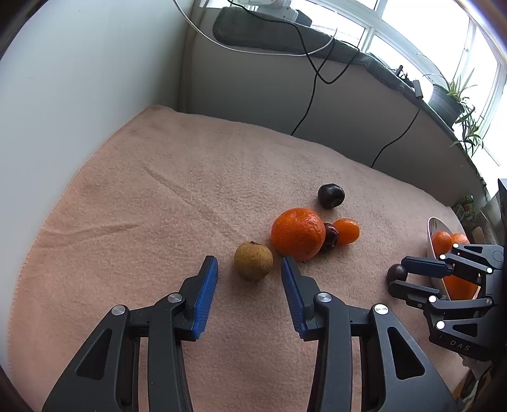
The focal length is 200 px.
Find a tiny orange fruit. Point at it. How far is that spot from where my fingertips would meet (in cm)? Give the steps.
Where the fingertips would meet: at (249, 261), depth: about 13.1 cm
Tiny orange fruit: at (298, 232), depth: about 13.0 cm
Forward = object depth - fingertip depth = 13.0 - 13.1 = -0.1 cm
Right of the fingertips: about 3.3 cm
Down from the fingertips: about -2.0 cm
Straight-line distance = sqrt(forward^2 + right^2 + down^2) = sqrt((-0.1)^2 + 3.3^2 + (-2.0)^2) = 3.9 cm
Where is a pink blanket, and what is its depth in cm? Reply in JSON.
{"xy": [176, 189], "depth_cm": 16.2}
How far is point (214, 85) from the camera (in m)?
0.339
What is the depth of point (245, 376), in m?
0.084
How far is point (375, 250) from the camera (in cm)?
17.4
